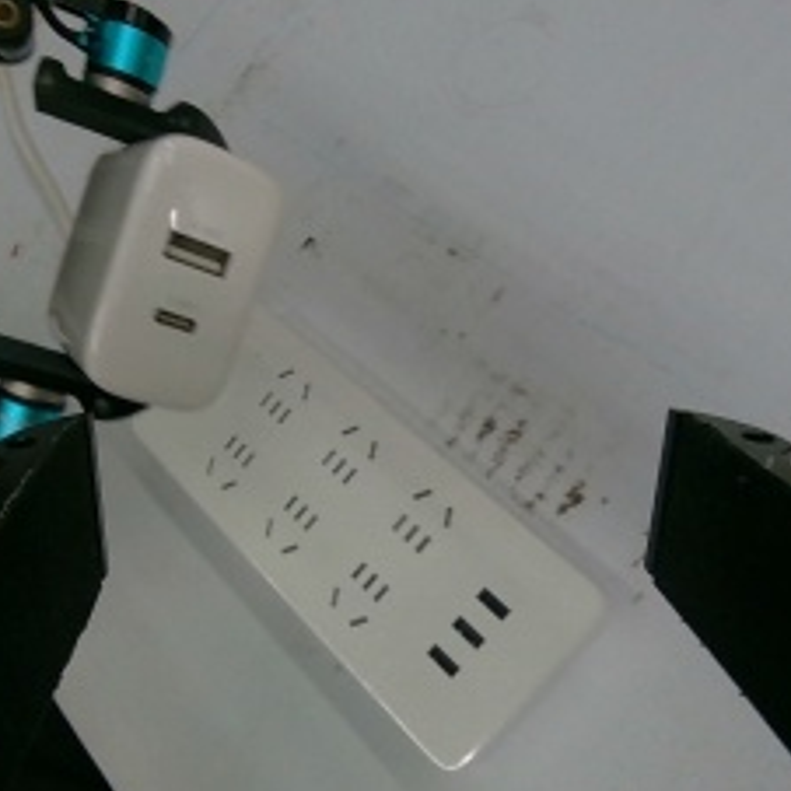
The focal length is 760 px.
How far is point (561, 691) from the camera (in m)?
0.283
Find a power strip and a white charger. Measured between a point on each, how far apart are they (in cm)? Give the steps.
Power strip: at (449, 610), depth ≈ 28.1 cm
White charger: at (180, 204), depth ≈ 13.3 cm
Offset in the image plane ≈ 13.4 cm
Depth offset = 28.1 - 13.3 = 14.8 cm
Total distance = sqrt(offset in the image plane^2 + depth offset^2) = sqrt(13.4^2 + 14.8^2) = 20.0 cm
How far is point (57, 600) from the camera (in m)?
0.088
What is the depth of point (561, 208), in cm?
33.5
